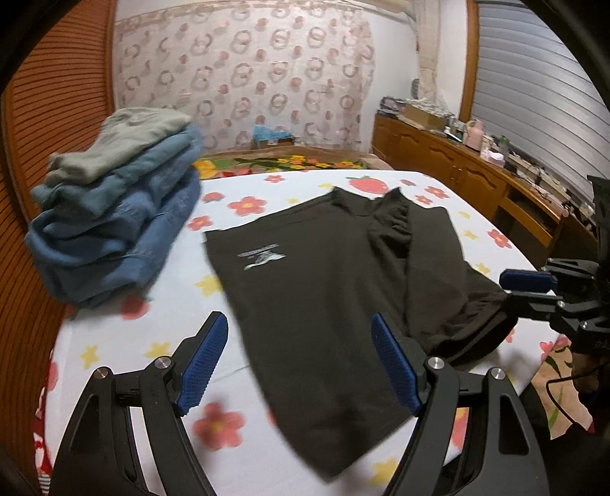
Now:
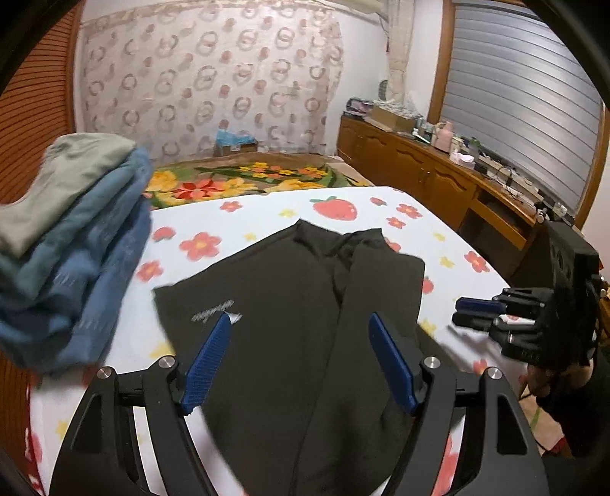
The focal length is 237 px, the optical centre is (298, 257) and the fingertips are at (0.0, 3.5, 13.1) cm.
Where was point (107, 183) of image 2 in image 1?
[170, 142]
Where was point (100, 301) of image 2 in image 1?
[154, 236]
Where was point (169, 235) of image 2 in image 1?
[218, 198]
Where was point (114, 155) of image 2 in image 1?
[175, 123]
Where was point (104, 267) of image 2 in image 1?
[160, 212]
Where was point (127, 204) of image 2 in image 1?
[183, 165]
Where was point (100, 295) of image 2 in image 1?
[155, 232]
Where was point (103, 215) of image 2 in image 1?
[164, 168]
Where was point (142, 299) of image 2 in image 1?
[192, 241]
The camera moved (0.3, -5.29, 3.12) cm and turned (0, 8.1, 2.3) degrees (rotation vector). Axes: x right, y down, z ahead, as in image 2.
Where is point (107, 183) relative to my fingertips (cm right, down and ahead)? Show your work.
In image 1: (170, 142)
Lens distortion: too large to triangulate
Depth ≈ 16.8 cm
Right of the camera ≈ -18.9 cm
Down from the camera ≈ -7.3 cm
From the fingertips = (right, down, depth) - fingertips = (-18.9, -7.3, 16.8) - (0.0, 3.5, 13.1) = (-18.9, -10.8, 3.7) cm
Would the fingertips close on that exact spot? no
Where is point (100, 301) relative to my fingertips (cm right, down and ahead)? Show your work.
In image 1: (154, 236)
Lens distortion: too large to triangulate
Depth ≈ 15.0 cm
Right of the camera ≈ -17.4 cm
Down from the camera ≈ 3.8 cm
From the fingertips = (right, down, depth) - fingertips = (-17.4, 3.8, 15.0) - (0.0, 3.5, 13.1) = (-17.4, 0.3, 1.9) cm
Would the fingertips close on that exact spot? no
